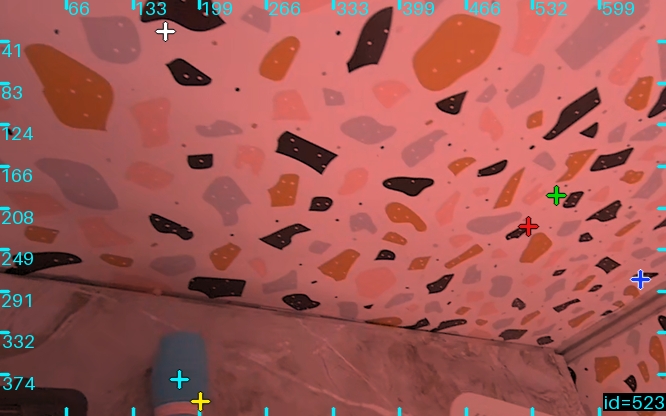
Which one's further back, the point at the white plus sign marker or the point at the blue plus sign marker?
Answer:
The more distant is the point at the blue plus sign marker.
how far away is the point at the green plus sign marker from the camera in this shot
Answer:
About 21.0 inches from the camera.
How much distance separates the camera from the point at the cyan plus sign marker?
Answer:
The point at the cyan plus sign marker sits about 16.6 inches away.
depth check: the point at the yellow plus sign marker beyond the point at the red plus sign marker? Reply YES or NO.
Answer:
NO
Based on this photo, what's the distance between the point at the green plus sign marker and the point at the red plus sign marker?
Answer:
I get 2.0 inches.
